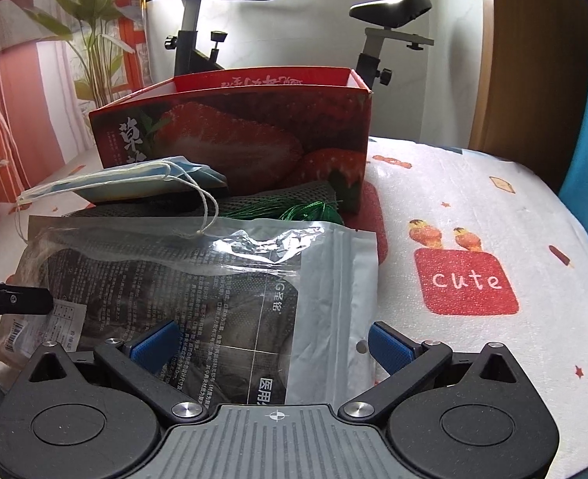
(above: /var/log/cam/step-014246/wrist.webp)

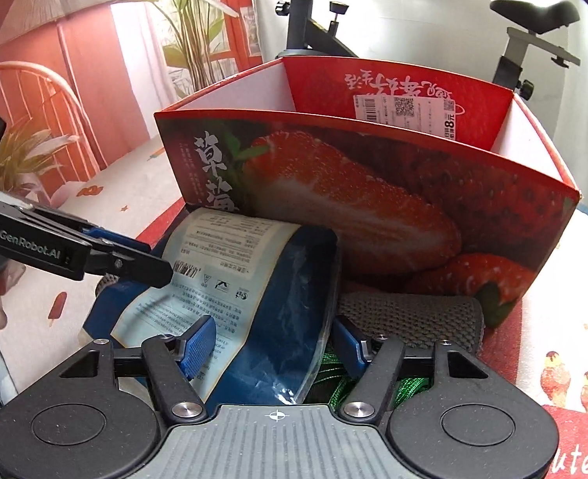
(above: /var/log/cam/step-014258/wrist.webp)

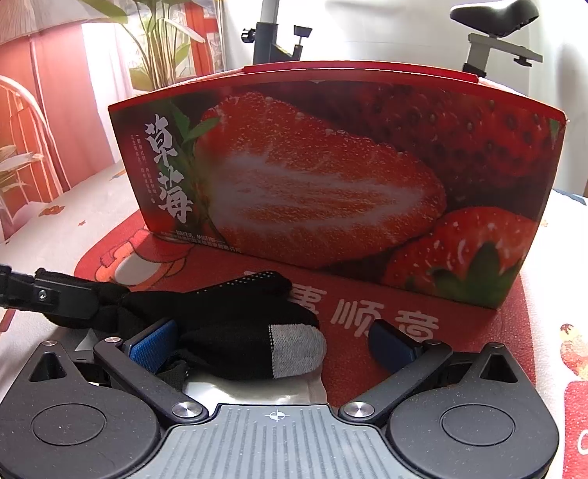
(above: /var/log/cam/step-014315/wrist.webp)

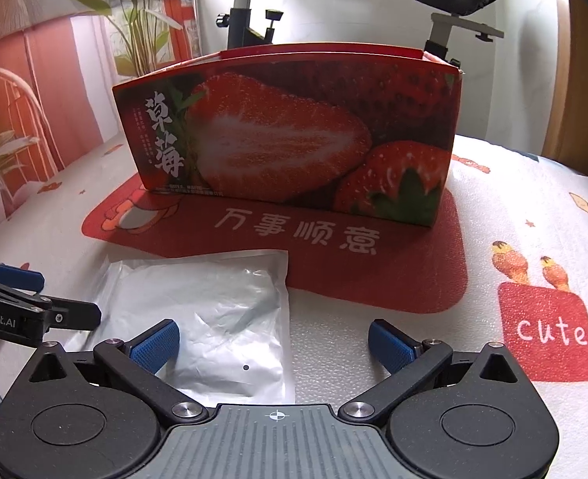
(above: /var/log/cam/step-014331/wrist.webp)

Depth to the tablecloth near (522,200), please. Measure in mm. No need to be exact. 251
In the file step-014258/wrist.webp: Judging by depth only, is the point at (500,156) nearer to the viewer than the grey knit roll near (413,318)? Yes
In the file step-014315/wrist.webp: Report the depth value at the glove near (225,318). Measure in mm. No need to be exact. 118
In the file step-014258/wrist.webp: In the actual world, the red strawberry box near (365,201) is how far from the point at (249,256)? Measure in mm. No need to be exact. 78
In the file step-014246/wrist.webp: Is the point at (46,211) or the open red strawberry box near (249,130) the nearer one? open red strawberry box near (249,130)
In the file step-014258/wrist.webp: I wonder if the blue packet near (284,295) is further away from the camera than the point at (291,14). No
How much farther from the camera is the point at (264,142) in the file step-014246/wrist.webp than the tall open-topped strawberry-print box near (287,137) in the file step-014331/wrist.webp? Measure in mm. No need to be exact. 50
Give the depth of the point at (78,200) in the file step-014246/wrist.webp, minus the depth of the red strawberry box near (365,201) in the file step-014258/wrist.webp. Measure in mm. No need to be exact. 186
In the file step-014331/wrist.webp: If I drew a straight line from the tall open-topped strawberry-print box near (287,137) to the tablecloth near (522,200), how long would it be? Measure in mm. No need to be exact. 265
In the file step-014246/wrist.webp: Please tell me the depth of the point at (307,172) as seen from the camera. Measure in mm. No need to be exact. 280
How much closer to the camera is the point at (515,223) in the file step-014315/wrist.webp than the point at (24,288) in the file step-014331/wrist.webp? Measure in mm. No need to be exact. 56
